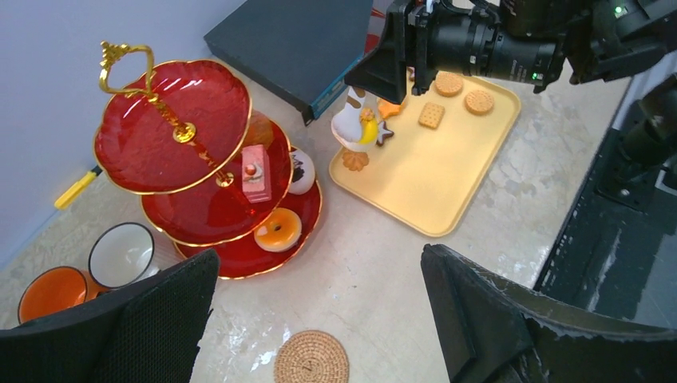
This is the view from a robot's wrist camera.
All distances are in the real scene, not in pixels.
Between pixel 142,366 and pixel 359,77, the distance is 14 in.
Measured in 3D, the distance from pixel 507,247 to pixel 549,309 is 18 in.
Along the optical axis, pixel 359,77 lies beyond pixel 142,366 by 11 in.
In camera coordinates, pixel 568,116 has a depth of 23 in.
The range from the camera to pixel 549,309 is 3 in.
When pixel 524,179 and pixel 126,119 are compared by distance to the camera, the closer is pixel 126,119.
Taking depth into account, pixel 568,116 and pixel 126,119 are 25 in apart.
